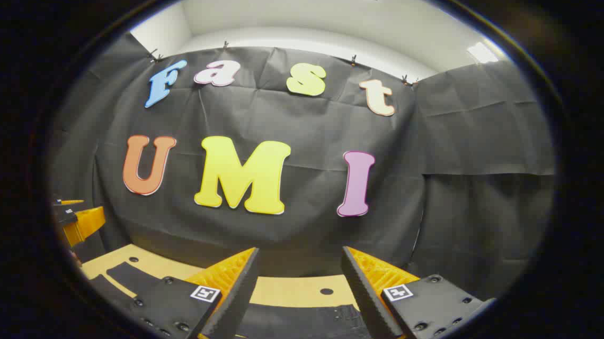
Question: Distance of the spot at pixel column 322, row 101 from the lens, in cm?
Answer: Roughly 114.8 cm from the viewpoint.

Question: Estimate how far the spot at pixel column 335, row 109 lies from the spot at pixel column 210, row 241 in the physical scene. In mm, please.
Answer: About 1242 mm apart.

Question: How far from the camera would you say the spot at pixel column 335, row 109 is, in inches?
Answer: 45.2 in from the camera.

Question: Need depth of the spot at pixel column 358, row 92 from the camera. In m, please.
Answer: Estimated at 1.322 m.

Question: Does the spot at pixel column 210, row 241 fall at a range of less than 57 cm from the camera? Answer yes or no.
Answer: No.

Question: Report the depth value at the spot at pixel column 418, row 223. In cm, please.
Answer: The depth is 94.8 cm.

